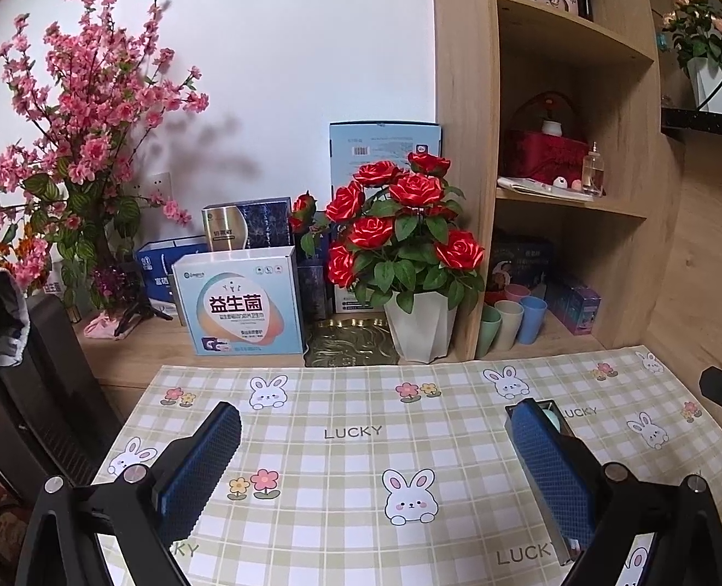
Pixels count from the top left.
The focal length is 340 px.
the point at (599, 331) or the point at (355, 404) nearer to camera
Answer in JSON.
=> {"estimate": "point at (355, 404)"}
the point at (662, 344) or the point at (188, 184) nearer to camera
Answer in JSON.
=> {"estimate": "point at (662, 344)"}
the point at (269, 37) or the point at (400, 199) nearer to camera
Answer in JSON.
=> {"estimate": "point at (400, 199)"}
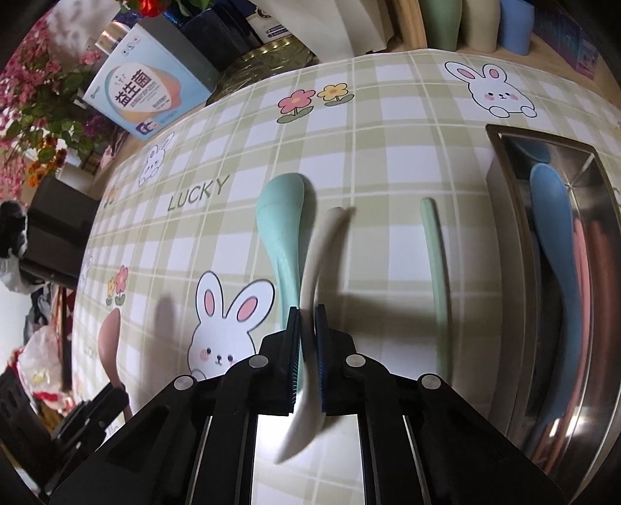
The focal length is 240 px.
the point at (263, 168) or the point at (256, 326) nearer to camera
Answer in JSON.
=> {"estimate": "point at (256, 326)"}
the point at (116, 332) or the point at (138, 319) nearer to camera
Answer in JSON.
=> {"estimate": "point at (116, 332)"}
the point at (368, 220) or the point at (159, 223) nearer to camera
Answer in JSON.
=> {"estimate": "point at (368, 220)"}
